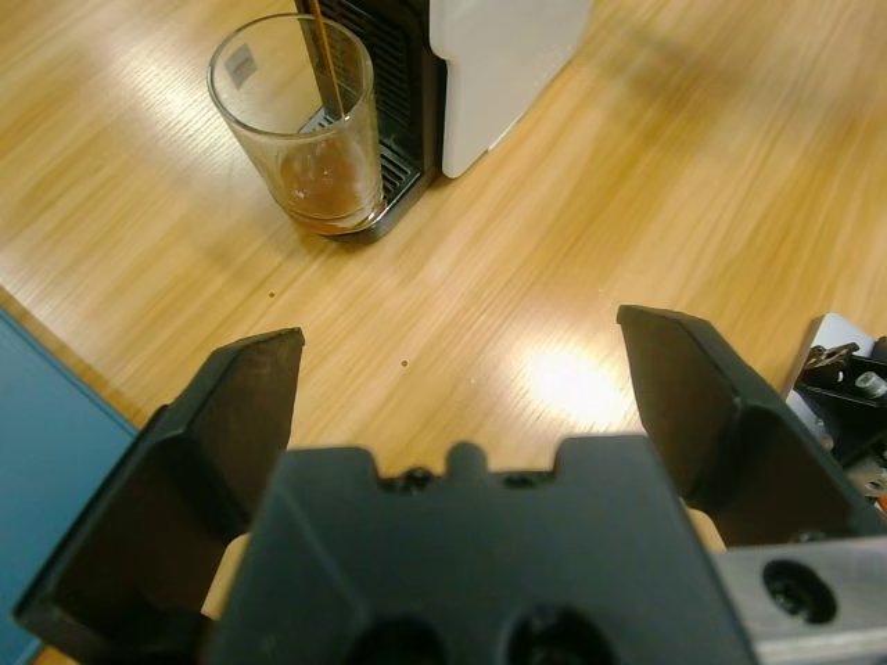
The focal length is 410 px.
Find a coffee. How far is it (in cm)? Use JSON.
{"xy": [322, 198], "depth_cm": 21.9}
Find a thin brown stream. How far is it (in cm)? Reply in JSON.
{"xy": [320, 25], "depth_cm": 19.8}
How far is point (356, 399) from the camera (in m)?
0.255
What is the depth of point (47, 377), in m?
0.241
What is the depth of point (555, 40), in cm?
28.4
